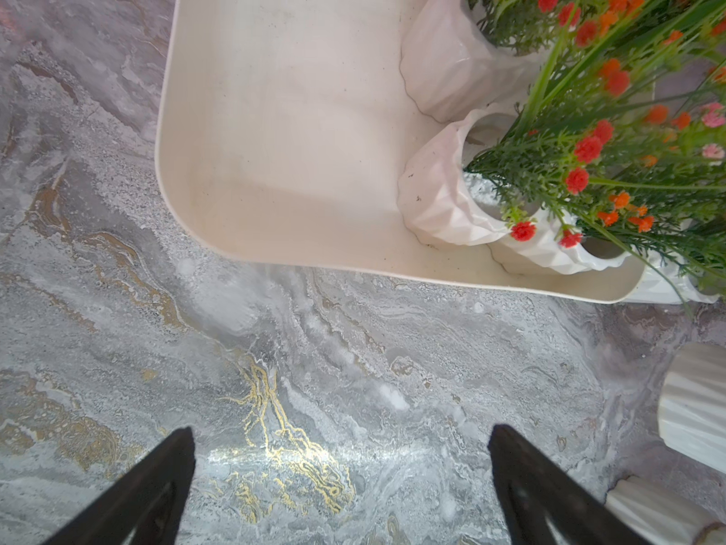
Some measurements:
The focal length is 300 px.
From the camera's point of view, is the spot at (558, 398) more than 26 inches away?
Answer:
nope
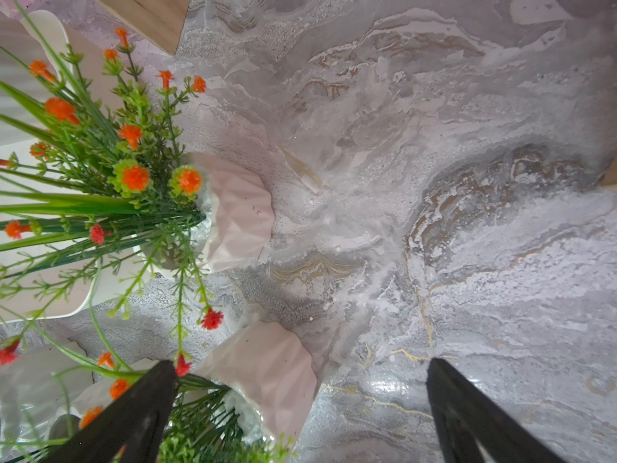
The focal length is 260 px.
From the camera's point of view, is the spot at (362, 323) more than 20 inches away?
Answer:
nope
